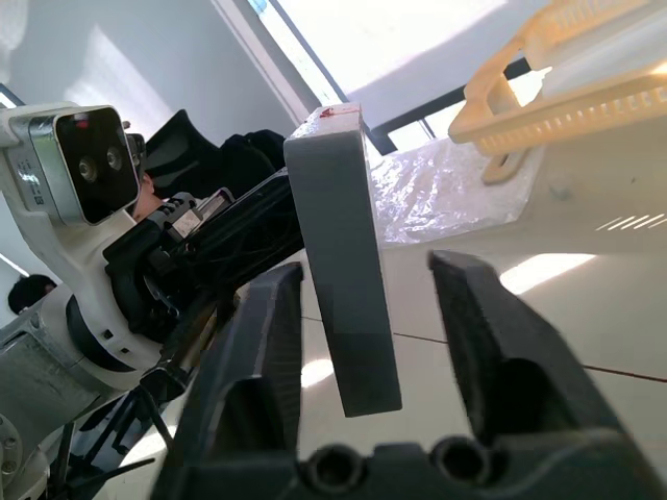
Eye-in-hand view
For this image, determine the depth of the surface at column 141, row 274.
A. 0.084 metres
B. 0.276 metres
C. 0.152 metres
C. 0.152 metres
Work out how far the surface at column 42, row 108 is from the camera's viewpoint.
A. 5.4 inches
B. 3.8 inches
A. 5.4 inches
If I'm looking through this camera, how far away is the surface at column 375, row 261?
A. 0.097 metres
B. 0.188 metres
A. 0.097 metres
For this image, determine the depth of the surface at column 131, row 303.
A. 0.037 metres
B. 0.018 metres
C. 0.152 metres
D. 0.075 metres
C. 0.152 metres
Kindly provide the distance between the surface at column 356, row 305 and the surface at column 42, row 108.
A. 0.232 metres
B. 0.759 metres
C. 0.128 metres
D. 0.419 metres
C. 0.128 metres
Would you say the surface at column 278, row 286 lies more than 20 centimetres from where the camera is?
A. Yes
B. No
B. No
